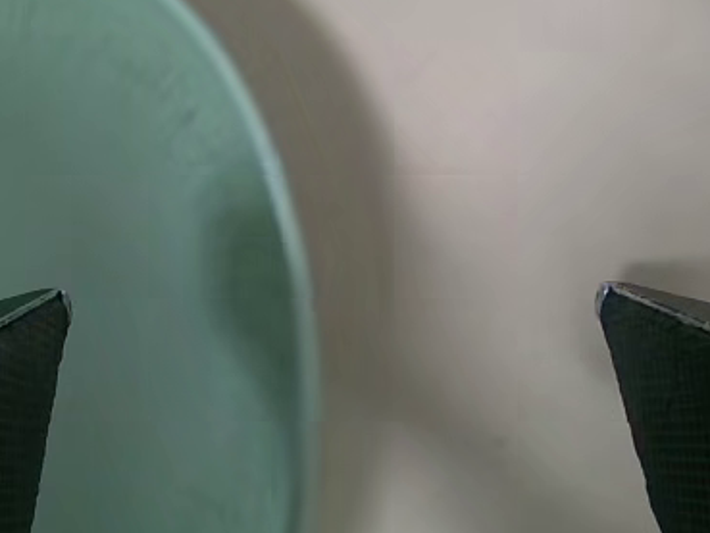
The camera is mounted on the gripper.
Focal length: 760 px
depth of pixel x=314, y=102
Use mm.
137 millimeters
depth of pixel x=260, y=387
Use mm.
127 millimeters
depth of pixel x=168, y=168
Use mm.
141 millimeters
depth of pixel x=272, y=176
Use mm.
132 millimeters
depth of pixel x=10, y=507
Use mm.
76 millimeters
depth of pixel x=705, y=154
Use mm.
115 millimeters
